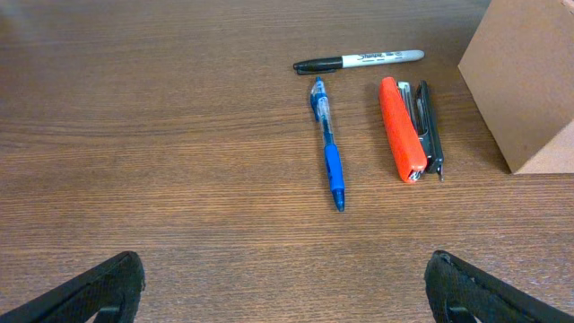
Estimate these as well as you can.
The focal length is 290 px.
Q1. what depth is the spot at <273, 91> at
Measure in inches. No need to be exact.
A1. roughly 12 inches

Q2. what depth is the spot at <404, 293> at
Measure in inches. No need to be exact.
A2. roughly 7 inches

Q3. what depth is the spot at <549, 144> at
Measure in inches. No need to be exact.
A3. roughly 8 inches

Q4. what depth is the spot at <311, 161> at
Measure in inches. No need to be exact.
A4. roughly 10 inches

Q5. what depth is the spot at <234, 271> at
Measure in inches. No need to be exact.
A5. roughly 8 inches

